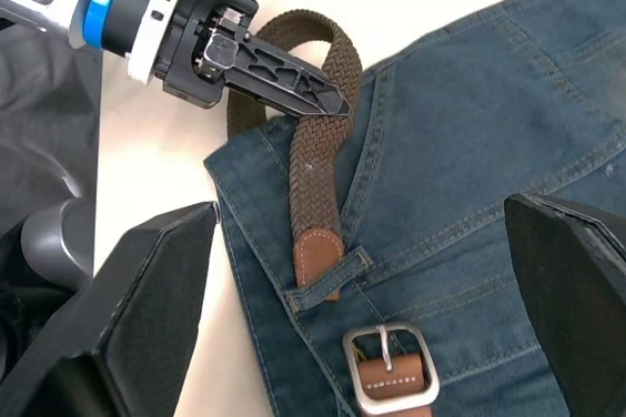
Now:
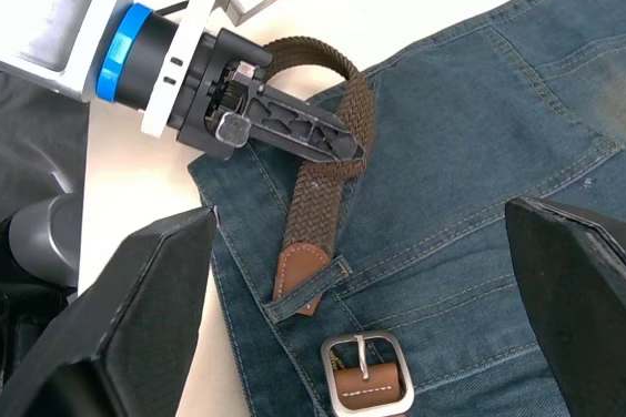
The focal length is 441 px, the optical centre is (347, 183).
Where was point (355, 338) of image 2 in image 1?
[377, 330]
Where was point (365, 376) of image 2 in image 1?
[389, 367]
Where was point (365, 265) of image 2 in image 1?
[385, 256]
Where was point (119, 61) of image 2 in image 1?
moved
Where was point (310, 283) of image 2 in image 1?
[329, 274]
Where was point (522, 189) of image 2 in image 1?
[541, 177]
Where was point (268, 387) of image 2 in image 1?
[288, 380]
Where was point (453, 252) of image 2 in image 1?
[474, 241]
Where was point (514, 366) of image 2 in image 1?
[540, 356]
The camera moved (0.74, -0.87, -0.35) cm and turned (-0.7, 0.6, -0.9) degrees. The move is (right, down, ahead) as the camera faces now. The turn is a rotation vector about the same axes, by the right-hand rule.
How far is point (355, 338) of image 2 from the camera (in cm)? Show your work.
Match in image 1: (377, 330)
Lens distortion: small
With the camera's turn undone = (377, 330) rotated by (0.7, -0.6, 0.9) degrees = (370, 324)
Parallax in x = 370 − 355 = 15 px
Pixels from centre = 370 − 347 = 23 px
Depth = (focal length × move right − pixels from centre × move ahead) / parallax = (441 × 0.74 − 23 × (-0.35)) / 15 = (326.34 − (-8.05)) / 15 = 334.39 / 15 = 22.3 cm
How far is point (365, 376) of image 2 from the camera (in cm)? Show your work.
Match in image 1: (389, 367)
Lens distortion: small
With the camera's turn undone = (389, 367) rotated by (0.7, -0.6, 0.9) degrees = (381, 361)
Parallax in x = 381 − 365 = 16 px
Pixels from centre = 381 − 347 = 34 px
Depth = (focal length × move right − pixels from centre × move ahead) / parallax = (441 × 0.74 − 34 × (-0.35)) / 16 = (326.34 − (-11.9)) / 16 = 338.24 / 16 = 21.1 cm
